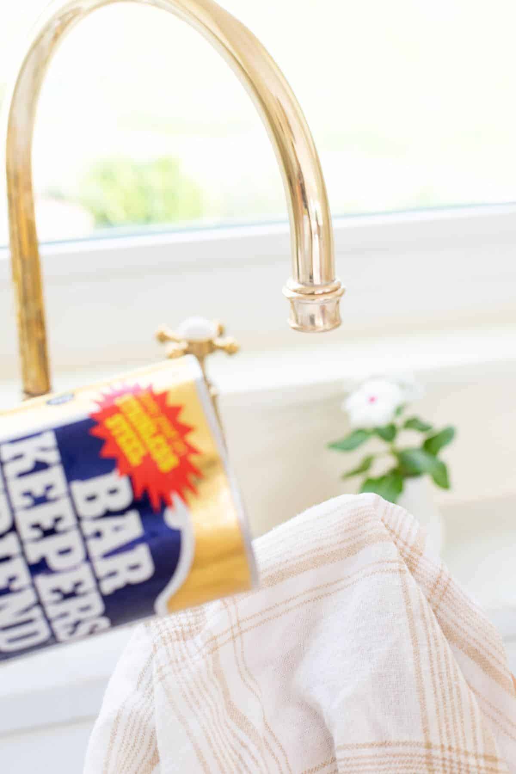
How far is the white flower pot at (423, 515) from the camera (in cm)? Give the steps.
Edge pixels: (405, 485), (443, 548)
Real size ≈ 8.3 cm
Size in the image = sqrt((443 - 405)^2 + (548 - 485)^2) = 74 px
Focal length ≈ 750 px
Depth = focal length * real size / size in the image = 750 * 8.3 / 74 = 84.1 cm
